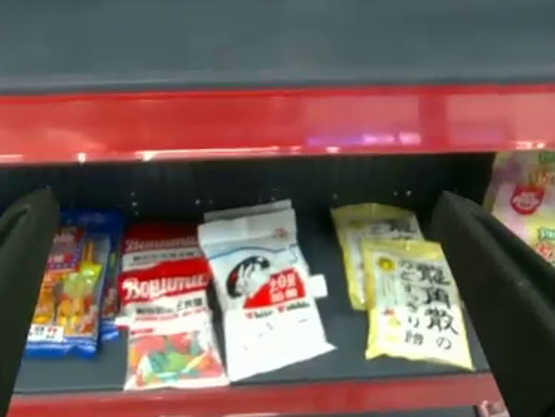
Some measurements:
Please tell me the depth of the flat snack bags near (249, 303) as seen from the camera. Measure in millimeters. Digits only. 625
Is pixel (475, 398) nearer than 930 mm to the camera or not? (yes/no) yes
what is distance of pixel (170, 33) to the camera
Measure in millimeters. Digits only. 340
